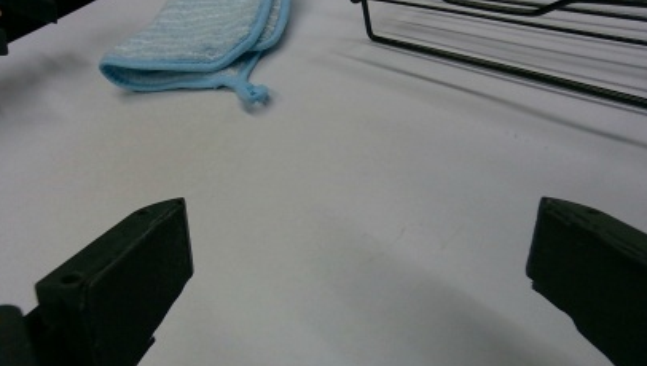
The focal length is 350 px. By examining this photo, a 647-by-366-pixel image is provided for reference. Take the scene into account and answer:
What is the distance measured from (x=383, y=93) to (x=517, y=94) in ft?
0.254

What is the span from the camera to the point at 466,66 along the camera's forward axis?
0.222 metres

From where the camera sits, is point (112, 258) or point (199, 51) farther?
point (199, 51)

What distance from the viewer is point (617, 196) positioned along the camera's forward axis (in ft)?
0.470

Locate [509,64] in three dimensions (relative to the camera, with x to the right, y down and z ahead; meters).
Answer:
(0.115, -0.074, 0.213)

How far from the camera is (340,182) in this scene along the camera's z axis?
0.603 ft

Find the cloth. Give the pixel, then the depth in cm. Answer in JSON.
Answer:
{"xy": [196, 35], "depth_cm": 29.7}

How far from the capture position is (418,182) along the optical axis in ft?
0.564

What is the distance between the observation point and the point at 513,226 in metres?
0.145

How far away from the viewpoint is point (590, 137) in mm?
165

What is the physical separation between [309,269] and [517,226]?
0.298 ft

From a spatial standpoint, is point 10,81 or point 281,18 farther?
point 10,81

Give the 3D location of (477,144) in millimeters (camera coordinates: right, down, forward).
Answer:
(80, -20, 179)

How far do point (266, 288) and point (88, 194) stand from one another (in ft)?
0.507

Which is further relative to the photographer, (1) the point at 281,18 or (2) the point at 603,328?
(1) the point at 281,18

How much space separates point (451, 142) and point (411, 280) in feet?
0.268

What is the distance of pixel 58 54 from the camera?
1.360 ft

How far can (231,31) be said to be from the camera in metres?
0.288
